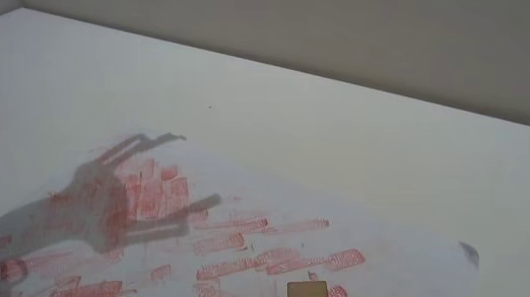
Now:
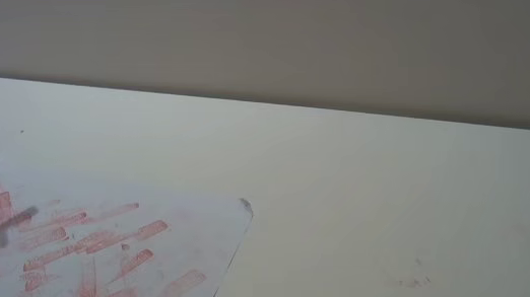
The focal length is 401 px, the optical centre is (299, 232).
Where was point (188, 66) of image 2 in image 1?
[394, 62]
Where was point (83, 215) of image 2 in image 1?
[264, 223]
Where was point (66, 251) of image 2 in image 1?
[244, 265]
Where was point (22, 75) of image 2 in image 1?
[209, 52]
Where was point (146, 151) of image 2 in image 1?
[337, 156]
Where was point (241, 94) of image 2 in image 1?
[450, 104]
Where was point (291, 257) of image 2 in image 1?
out of view
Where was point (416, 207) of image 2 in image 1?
out of view
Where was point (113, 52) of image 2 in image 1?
[311, 37]
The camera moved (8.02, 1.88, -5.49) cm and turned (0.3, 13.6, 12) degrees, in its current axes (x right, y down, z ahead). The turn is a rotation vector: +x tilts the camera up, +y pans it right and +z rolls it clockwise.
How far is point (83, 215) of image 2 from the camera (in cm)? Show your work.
Match in image 1: (264, 223)
Lens distortion: small
With the camera's turn undone = (264, 223) rotated by (-0.3, -13.6, -12) degrees = (164, 243)
Disparity in x = 164 - 83 = 81 px
Pixels from centre = 164 - 299 = -135 px
Depth = (focal length * move right - pixels from centre * move ahead) / disparity = (401 * 8.02 - (-135) * (-5.49)) / 81 = (3216.02 - 741.15) / 81 = 2474.87 / 81 = 30.6 cm
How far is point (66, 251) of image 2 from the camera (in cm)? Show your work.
Match in image 1: (244, 265)
Lens distortion: small
With the camera's turn undone = (244, 265) rotated by (-0.3, -13.6, -12) degrees = (152, 291)
Disparity in x = 152 - 66 = 86 px
Pixels from centre = 152 - 299 = -147 px
Depth = (focal length * move right - pixels from centre * move ahead) / disparity = (401 * 8.02 - (-147) * (-5.49)) / 86 = (3216.02 - 807.03) / 86 = 2408.99 / 86 = 28.0 cm
